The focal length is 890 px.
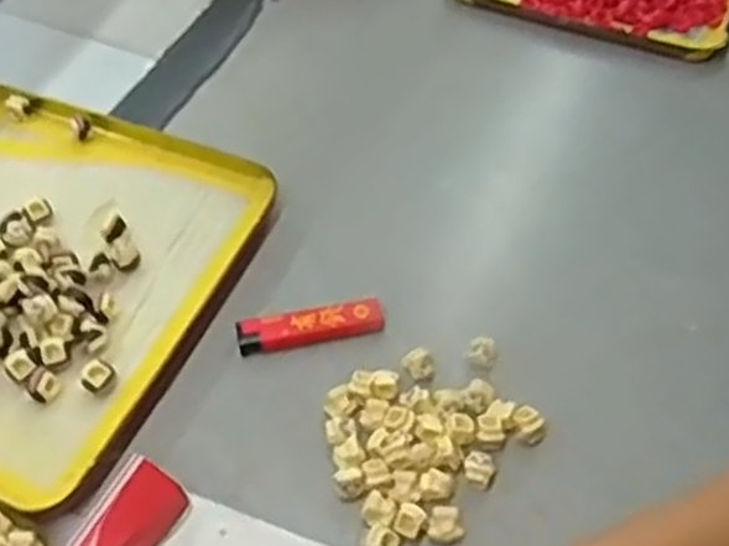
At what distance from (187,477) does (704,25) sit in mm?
469

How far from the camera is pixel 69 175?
546 millimetres

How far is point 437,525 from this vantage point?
1.355 feet

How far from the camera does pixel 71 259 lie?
489 mm

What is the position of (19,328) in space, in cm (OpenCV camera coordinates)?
(-18.2, 2.9, 46.1)

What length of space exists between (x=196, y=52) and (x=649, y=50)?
0.314 meters

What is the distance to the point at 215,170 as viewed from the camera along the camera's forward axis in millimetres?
542

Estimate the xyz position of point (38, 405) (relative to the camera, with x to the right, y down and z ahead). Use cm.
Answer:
(-16.5, 6.7, 44.5)

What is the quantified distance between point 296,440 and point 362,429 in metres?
0.034

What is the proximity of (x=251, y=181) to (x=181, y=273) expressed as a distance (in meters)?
0.074

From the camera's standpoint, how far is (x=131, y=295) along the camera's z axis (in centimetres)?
48.8

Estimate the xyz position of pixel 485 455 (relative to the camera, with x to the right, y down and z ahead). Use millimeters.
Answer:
(58, 87, 437)

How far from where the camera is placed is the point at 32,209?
513 millimetres

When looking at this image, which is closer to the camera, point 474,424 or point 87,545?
point 87,545

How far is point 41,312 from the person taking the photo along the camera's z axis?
1.493 ft

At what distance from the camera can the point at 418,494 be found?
42.1 centimetres

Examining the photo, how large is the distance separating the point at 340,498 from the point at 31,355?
0.174m

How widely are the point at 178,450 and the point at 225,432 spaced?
0.025 metres

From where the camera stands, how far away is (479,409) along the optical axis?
453 mm
